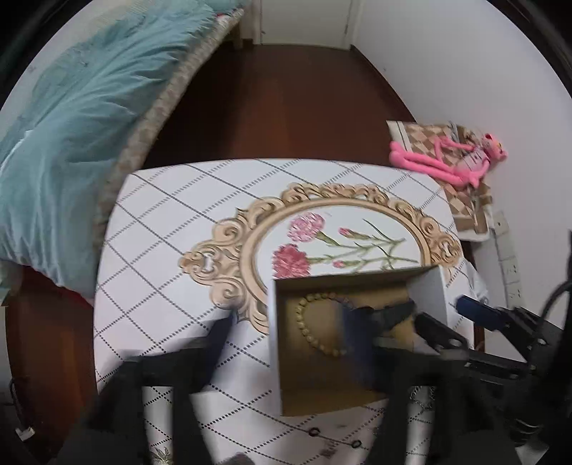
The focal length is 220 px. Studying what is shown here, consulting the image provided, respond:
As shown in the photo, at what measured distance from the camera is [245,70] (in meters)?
1.196

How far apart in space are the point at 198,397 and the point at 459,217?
815mm

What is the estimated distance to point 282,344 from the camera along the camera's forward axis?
0.224 meters

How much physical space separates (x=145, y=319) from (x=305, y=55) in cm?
207.8

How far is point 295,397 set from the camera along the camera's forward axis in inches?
7.16

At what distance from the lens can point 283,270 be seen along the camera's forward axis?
256 mm

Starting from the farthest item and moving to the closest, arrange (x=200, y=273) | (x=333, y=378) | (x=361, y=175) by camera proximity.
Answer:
1. (x=361, y=175)
2. (x=200, y=273)
3. (x=333, y=378)

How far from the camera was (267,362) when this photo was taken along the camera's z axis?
0.713 ft

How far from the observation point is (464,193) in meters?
0.624

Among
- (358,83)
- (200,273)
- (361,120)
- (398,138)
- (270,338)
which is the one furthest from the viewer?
(358,83)

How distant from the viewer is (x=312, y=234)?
0.274 meters

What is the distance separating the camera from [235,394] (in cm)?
20.0

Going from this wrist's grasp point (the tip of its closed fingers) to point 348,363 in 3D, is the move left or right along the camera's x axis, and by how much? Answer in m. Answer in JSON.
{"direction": "right", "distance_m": 0.069}

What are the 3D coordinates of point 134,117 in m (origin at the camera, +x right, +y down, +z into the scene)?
(-0.312, -0.255, 0.311)

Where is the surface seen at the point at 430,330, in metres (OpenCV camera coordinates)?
(0.107, 0.065, 0.129)

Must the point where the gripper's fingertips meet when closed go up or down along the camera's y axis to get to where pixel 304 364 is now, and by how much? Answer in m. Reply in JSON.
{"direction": "down", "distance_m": 0.099}

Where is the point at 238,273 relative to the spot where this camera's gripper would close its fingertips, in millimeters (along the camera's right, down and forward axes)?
(-58, 0, 121)

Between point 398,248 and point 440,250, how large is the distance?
0.270ft

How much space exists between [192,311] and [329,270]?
6.66 inches

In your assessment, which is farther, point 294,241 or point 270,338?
point 294,241

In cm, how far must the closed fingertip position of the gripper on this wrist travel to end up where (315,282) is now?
7.8

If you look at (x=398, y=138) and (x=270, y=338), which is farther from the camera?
(x=398, y=138)

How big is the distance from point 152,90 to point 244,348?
54.8 cm

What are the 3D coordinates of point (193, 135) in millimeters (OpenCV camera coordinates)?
(-466, -535, 920)

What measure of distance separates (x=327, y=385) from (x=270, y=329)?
4.63 inches

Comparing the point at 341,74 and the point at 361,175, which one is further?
the point at 341,74

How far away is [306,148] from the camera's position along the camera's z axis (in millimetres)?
919
